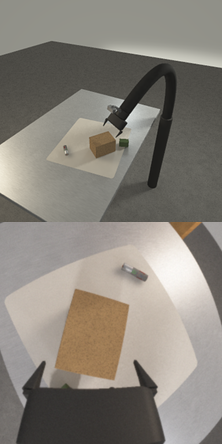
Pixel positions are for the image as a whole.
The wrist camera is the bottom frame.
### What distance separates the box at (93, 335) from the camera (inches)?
About 8 inches

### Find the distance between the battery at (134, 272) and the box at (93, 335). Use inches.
About 9 inches

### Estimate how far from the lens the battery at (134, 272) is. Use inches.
About 13 inches

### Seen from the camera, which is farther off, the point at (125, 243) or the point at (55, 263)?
The point at (125, 243)

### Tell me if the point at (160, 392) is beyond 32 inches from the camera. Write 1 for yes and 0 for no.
0

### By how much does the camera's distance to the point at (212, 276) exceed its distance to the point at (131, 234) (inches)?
About 60 inches

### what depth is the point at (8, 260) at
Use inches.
About 9 inches

